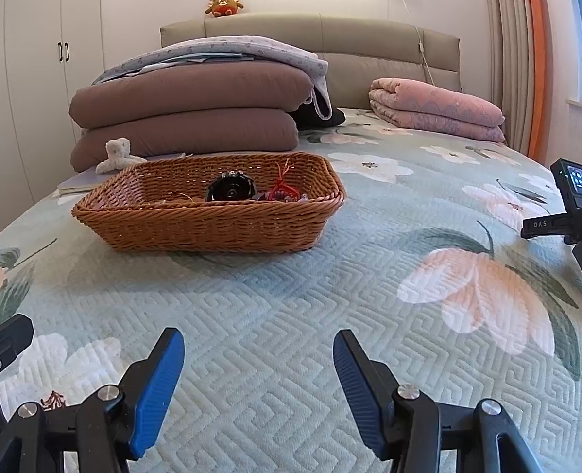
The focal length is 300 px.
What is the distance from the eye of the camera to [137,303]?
9.08 inches

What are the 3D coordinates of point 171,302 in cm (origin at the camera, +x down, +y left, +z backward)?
(5.5, 10.1, -23.4)

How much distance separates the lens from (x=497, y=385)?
0.158 m

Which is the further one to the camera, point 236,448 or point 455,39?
point 455,39

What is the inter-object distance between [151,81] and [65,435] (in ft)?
2.474

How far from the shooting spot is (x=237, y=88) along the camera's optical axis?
2.087 ft

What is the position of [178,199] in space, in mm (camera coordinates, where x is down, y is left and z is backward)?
(-56, 162, -411)

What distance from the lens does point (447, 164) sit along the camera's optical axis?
0.672 m

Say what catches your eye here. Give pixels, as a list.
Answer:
- small screen [581,181]

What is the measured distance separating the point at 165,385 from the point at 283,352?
0.118m

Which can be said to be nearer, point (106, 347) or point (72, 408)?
point (72, 408)

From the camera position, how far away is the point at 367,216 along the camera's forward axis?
0.381 metres

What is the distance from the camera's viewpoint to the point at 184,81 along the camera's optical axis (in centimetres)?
61.1

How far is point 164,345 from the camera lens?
0.096 m

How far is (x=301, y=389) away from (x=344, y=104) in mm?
1713

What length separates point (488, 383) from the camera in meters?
0.161

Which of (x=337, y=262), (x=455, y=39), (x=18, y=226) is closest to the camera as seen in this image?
(x=337, y=262)

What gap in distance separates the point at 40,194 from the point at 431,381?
5.505 feet
